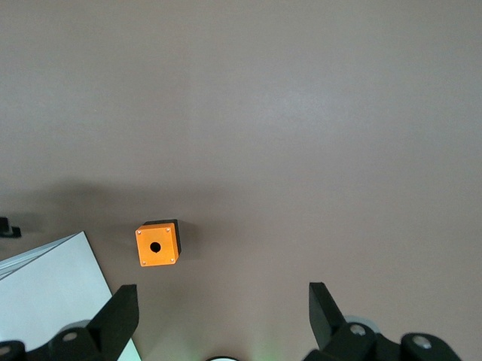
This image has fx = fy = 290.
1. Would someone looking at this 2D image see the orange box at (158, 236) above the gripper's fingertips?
yes
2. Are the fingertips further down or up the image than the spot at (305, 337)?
up
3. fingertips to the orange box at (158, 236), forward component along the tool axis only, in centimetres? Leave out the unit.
41
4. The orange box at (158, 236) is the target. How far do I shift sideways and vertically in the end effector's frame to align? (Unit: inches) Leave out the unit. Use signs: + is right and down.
[-6, 4]
